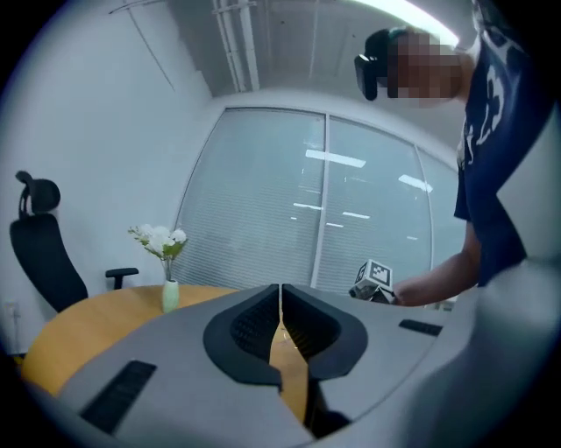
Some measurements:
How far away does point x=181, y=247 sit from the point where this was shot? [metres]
Depth: 0.340 metres.
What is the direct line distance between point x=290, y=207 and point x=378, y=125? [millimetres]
They're about 1351 millimetres apart.
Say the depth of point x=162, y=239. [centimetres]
It's about 28.1 centimetres away.
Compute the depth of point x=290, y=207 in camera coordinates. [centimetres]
Point x=290, y=207 sits about 89.7 centimetres away.
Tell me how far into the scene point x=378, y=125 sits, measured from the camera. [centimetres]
Roughly 101.8 centimetres from the viewpoint.
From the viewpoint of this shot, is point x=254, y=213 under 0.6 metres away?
No.
